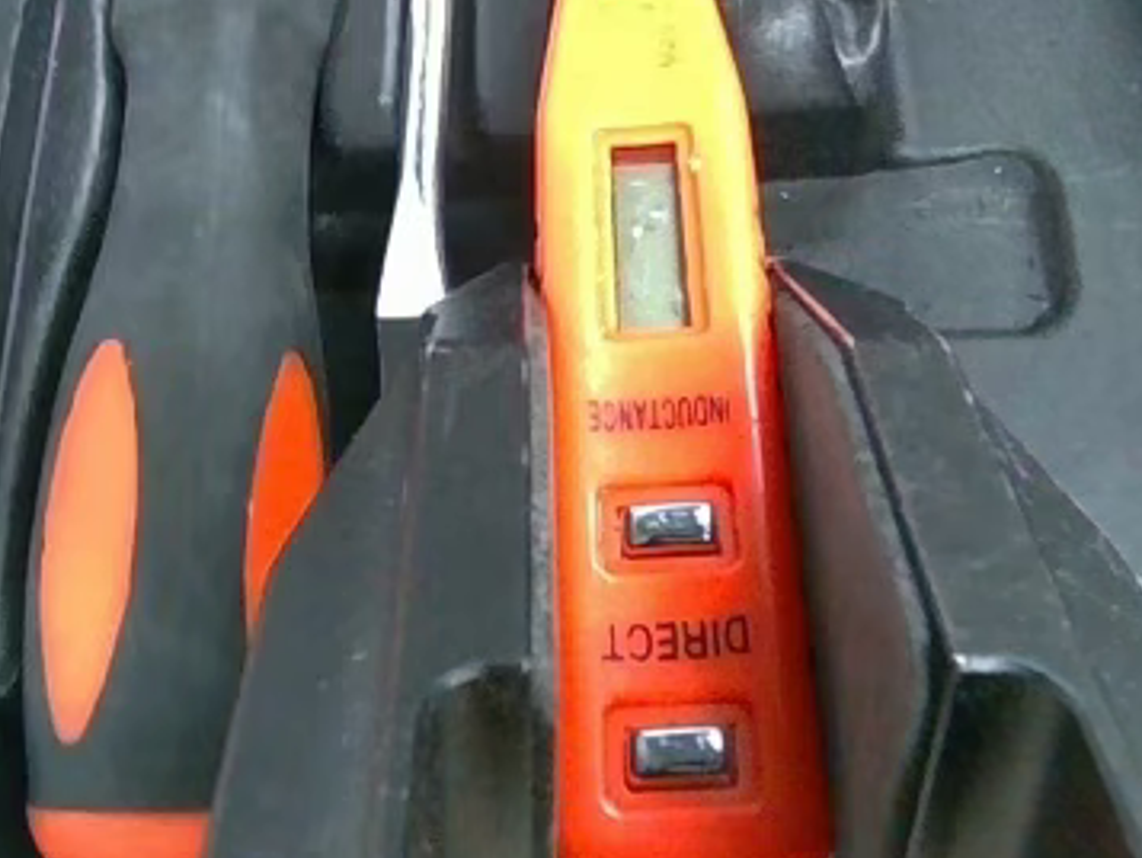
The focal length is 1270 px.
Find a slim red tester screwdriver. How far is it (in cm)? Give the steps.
Pixel: (641, 273)
Opposite edges: (542, 298), (769, 291)
Size in pixels = √((769 − 542)² + (298 − 291)²) = 227 px
Real size ≈ 1.6 cm
Depth = focal length × real size ÷ size in pixels = 1270 × 1.6 ÷ 227 = 9.0 cm
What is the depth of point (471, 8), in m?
0.125
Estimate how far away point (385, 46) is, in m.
0.124
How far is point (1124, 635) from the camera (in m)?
0.060
